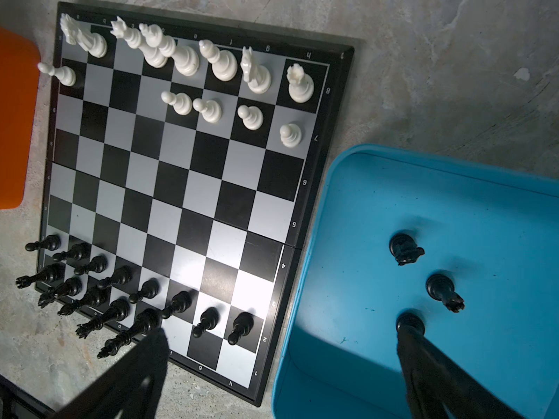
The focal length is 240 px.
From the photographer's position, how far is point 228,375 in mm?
214

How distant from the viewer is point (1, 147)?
24.9 centimetres

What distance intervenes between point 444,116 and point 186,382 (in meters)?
0.33

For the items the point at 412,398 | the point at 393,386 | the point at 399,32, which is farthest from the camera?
the point at 393,386

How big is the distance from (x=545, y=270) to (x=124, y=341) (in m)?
0.32

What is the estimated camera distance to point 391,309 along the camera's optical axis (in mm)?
186

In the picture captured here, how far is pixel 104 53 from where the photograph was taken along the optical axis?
0.21 meters

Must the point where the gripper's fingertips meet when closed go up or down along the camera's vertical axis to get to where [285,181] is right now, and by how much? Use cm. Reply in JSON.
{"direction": "up", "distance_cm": 6.9}

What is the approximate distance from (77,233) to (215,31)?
229 millimetres

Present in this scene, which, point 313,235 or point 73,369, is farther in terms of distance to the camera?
point 73,369

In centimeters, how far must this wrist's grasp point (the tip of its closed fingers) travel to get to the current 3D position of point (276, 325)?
11.0

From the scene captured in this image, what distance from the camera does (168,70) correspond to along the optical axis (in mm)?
198

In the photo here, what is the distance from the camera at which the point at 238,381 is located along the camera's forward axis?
0.697ft

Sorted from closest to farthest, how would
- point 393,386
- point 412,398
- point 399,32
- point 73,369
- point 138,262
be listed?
1. point 412,398
2. point 399,32
3. point 393,386
4. point 138,262
5. point 73,369

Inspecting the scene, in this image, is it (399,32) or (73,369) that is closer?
(399,32)

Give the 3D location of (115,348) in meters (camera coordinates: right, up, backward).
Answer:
(-0.133, -0.106, -0.193)

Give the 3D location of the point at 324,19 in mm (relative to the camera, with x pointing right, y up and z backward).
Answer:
(35, 136, -179)

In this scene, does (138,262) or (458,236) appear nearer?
(458,236)

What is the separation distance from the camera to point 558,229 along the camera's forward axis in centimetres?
15.3

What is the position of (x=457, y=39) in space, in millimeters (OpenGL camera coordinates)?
(121, 109, -159)

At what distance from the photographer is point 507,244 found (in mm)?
161

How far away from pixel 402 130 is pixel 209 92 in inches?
6.01

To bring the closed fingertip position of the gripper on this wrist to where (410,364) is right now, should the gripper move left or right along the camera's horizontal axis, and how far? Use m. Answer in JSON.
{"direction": "right", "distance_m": 0.044}

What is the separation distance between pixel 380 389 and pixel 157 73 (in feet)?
1.02

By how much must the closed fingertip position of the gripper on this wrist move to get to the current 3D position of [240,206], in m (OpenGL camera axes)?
(-0.031, 0.052, -0.100)

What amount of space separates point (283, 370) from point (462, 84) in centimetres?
22.8

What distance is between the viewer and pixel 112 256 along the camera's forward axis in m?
0.23
